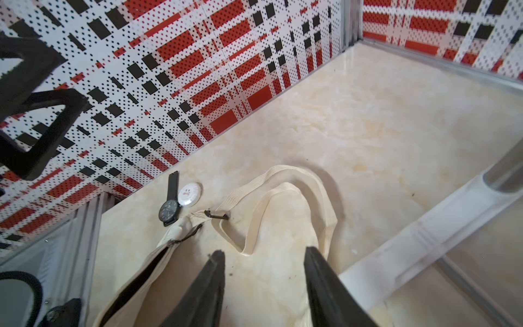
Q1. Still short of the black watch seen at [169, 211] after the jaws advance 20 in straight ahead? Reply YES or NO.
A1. NO

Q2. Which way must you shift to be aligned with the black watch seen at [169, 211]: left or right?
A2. left

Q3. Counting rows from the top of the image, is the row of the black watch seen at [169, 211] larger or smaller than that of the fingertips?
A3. smaller

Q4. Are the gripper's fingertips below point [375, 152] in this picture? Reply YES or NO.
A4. YES

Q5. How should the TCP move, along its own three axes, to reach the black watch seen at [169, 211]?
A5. left by 6.8 in; down by 5.5 in; forward by 7.7 in

